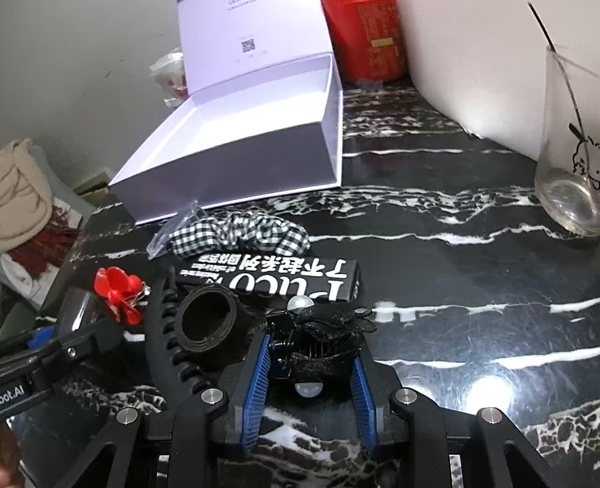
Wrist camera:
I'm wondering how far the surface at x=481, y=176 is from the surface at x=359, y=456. About 208 millimeters
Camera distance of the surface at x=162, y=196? About 255 millimeters
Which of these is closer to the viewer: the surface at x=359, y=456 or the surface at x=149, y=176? The surface at x=359, y=456
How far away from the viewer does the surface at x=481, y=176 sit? About 190 millimeters
